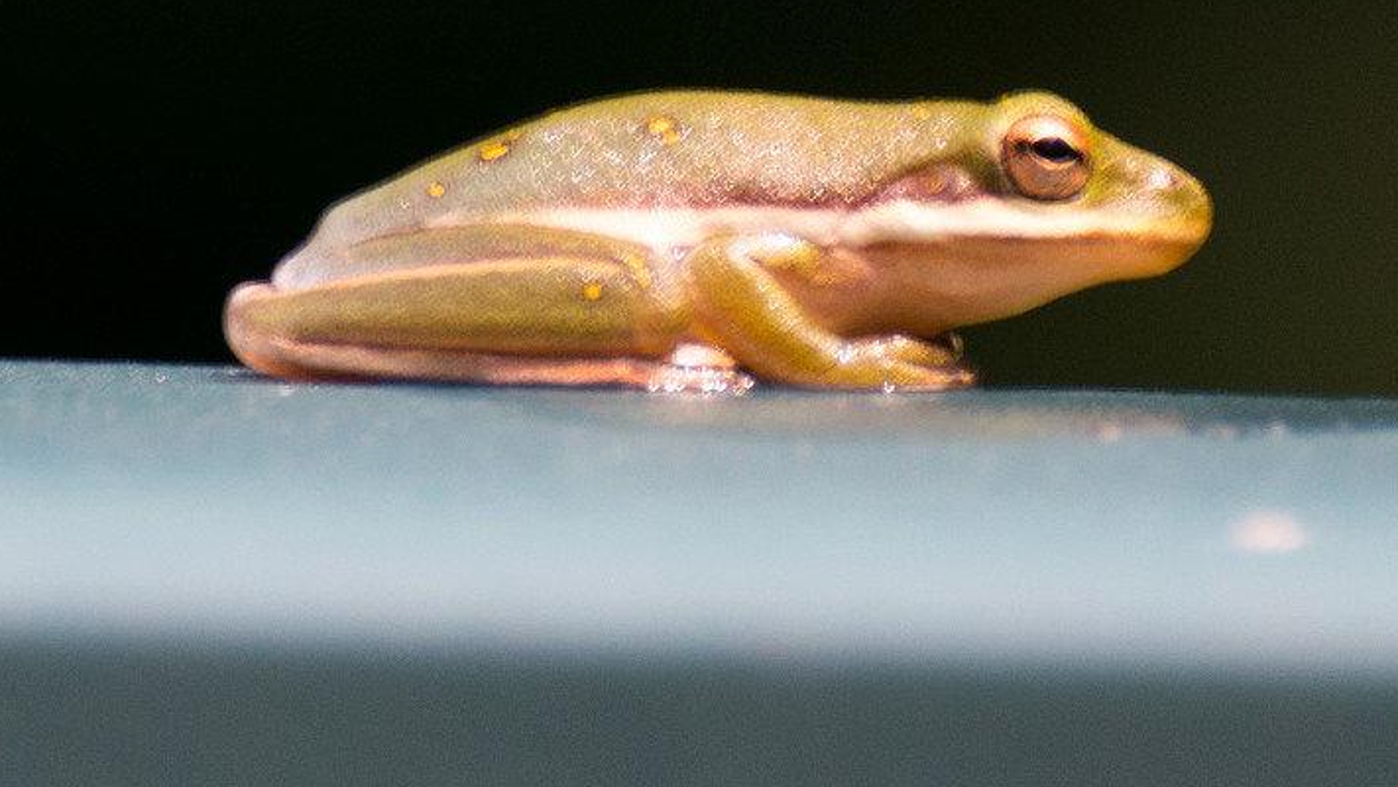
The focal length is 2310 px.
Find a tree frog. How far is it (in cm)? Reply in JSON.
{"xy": [716, 242], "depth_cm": 10.3}
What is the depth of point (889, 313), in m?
0.11
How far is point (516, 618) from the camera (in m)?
0.06
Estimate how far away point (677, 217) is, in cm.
10.5
